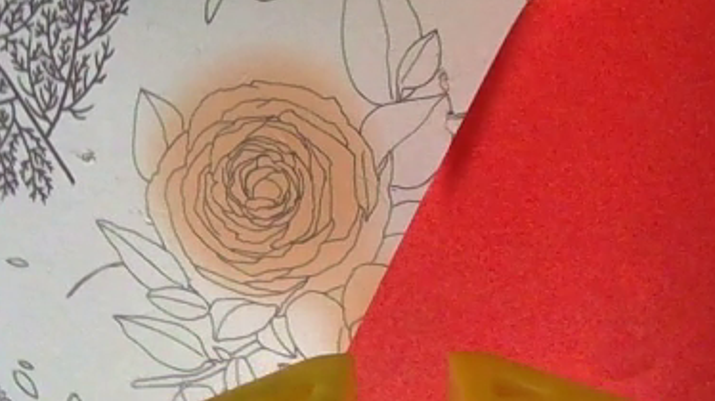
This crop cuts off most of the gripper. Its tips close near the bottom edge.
Q: Are you pointing at the red paper sheet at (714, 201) closely enough that the miss is under 0.03 m?
(a) Yes
(b) No
A: b
Q: Depth to the red paper sheet, please.
(a) 0.126 m
(b) 0.048 m
(c) 0.078 m
A: a
